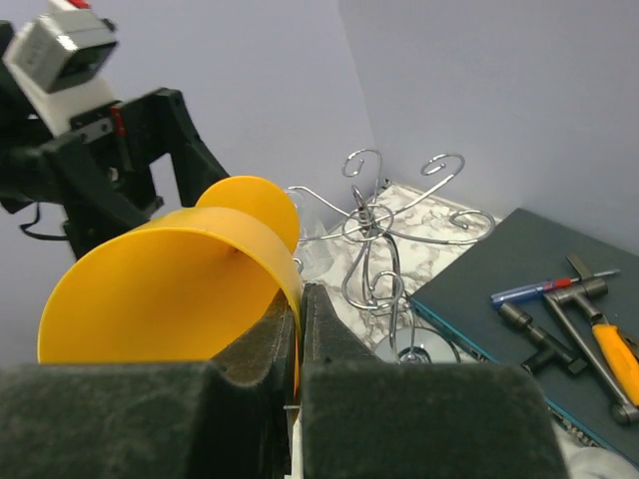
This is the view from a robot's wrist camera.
1. Based on this photo, what's the distance between the surface at (162, 280) and the surface at (25, 31)?
174 mm
2. For this photo, is the surface at (290, 293) or the surface at (600, 281) closer to the camera?
the surface at (290, 293)
3. what is distance between the surface at (600, 281) and the surface at (496, 238)
187 mm
4. What distance separates the surface at (162, 280) from the camera?
165 mm
5. Say which is more distant from the camera: the surface at (466, 31) or the surface at (25, 31).
the surface at (466, 31)
6. Need the closer of the surface at (496, 238) and the surface at (179, 120) to the camera.
the surface at (179, 120)
